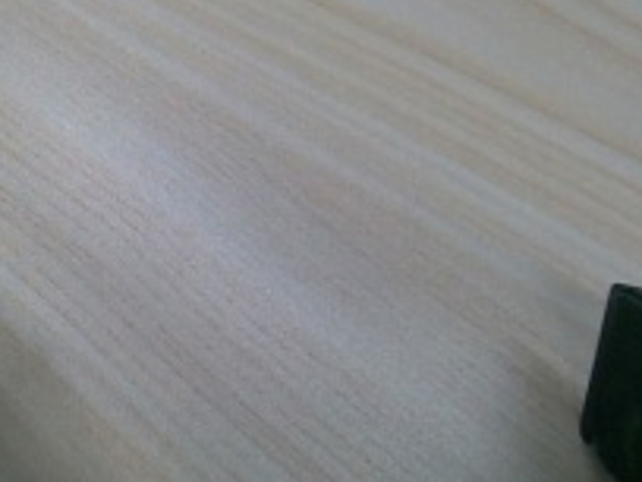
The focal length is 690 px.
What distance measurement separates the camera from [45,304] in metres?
0.101

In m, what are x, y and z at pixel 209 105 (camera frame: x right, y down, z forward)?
(-0.021, -0.025, 0.124)

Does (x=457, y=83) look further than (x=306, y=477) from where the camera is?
Yes

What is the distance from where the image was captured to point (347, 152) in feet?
0.406

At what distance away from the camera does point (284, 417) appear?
0.099 m

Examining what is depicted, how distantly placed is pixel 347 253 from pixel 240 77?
0.041 meters

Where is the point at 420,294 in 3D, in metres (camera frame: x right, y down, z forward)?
(0.015, 0.009, 0.113)

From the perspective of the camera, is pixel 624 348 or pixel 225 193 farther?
pixel 225 193

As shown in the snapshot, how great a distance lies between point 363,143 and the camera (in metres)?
0.125

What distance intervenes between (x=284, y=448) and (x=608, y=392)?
4.2 cm

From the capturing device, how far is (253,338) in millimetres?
104

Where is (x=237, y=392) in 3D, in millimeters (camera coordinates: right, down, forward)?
(-12, 22, 100)

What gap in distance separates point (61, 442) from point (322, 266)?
0.159 feet

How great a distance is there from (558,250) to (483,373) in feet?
0.087

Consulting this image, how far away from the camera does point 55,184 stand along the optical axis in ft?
0.365

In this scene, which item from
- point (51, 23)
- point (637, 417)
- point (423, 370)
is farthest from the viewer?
point (51, 23)

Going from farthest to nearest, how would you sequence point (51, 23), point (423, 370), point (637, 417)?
point (51, 23) → point (423, 370) → point (637, 417)

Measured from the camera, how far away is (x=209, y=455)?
3.74 inches

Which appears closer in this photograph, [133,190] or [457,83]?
[133,190]

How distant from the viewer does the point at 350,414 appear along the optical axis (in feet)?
0.332

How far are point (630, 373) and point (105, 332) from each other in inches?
2.74

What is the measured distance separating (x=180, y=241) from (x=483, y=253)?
4.9 cm

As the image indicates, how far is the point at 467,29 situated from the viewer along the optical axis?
14.3 centimetres
